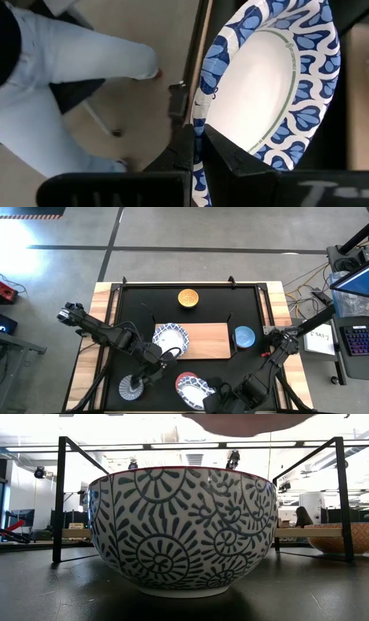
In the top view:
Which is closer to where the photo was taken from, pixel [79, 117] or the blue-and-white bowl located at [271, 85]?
The blue-and-white bowl located at [271, 85].
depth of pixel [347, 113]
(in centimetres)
29.2 cm.
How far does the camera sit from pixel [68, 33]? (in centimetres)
60.6 cm.
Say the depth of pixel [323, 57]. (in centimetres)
15.3 cm.
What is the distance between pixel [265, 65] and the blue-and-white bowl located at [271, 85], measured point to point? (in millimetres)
21 mm.
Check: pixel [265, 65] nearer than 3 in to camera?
No.
